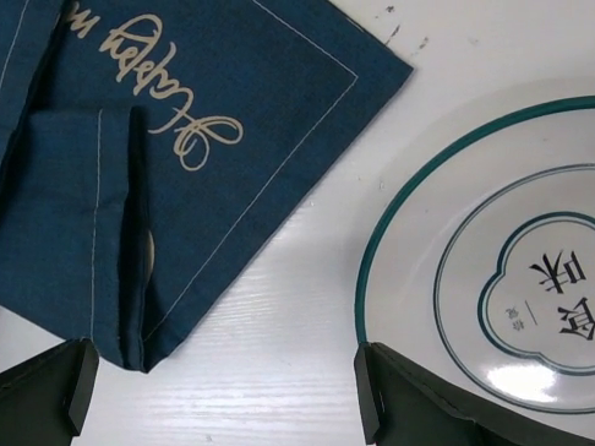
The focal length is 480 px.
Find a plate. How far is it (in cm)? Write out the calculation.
Position in the image: (491, 275)
Opposite edges: (489, 123), (489, 392)
Size in the image = 392 - 123 = 269 px
Real size ~ 13.1 cm
Depth = focal length * real size / size in the image = 480 * 13.1 / 269 = 23.4 cm
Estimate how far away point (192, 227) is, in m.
0.26
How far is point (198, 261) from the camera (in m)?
0.27
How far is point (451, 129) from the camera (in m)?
0.22
